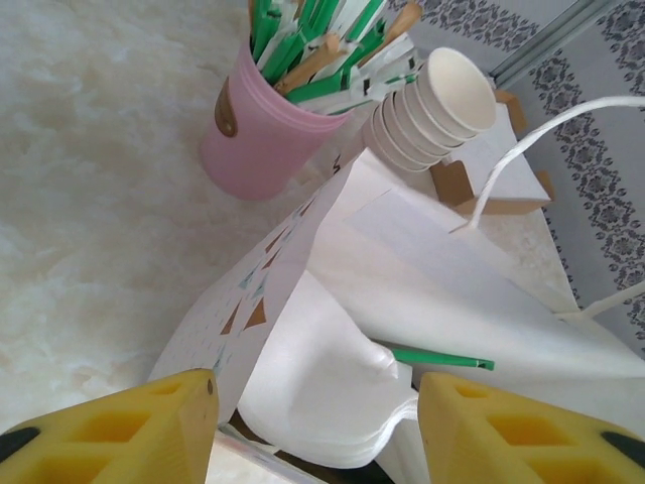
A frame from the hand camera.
Camera frame question: should the TCP go up or down to point at the paper cup at (456, 91)? Answer in a sentence.
=> For pointing at the paper cup at (456, 91), the required shift in the wrist image is up.
how far do I still have to push forward to be even with the paper cup at (456, 91)
No need to be exact. Answer in a sentence.
=> Measured along the approach axis, the fingertips are short of the paper cup at (456, 91) by 320 mm.
With depth held fixed, what translation aligns the gripper with the pink cup at (260, 138)? No need to be exact. Answer in a sentence.
=> The planar move that aligns the end effector with the pink cup at (260, 138) is 51 mm to the left and 5 mm up.
How far off is the pink cup at (260, 138) from whoever took this picture? No need to be exact. Answer in a sentence.
=> From the viewpoint of this photo, the pink cup at (260, 138) is 341 mm away.
What's the sideways correction so the jaws line up with the paper cup at (456, 91)? No need to be exact. Answer in a sentence.
=> To line the gripper up with the paper cup at (456, 91), it needs to move 126 mm to the right.
